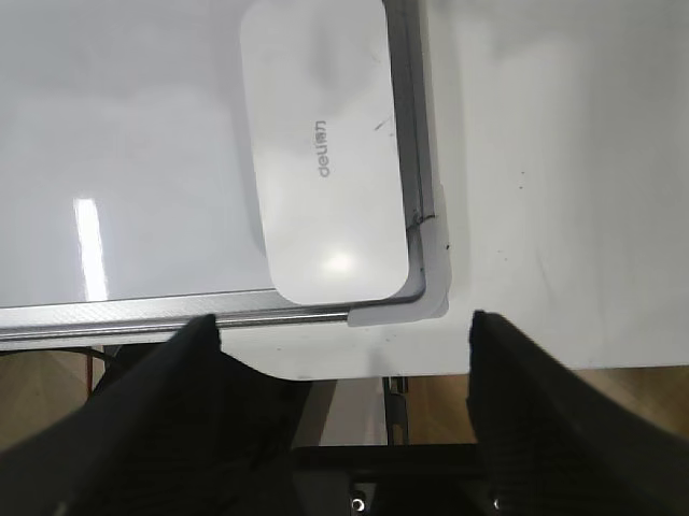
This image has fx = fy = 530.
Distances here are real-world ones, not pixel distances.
dist pixel (242, 266) to pixel (134, 36) - 12.0 cm
pixel (242, 266) distance to camera - 25.9 cm
pixel (293, 202) camera depth - 21.9 cm
lens-to-pixel (389, 319) distance - 24.4 cm
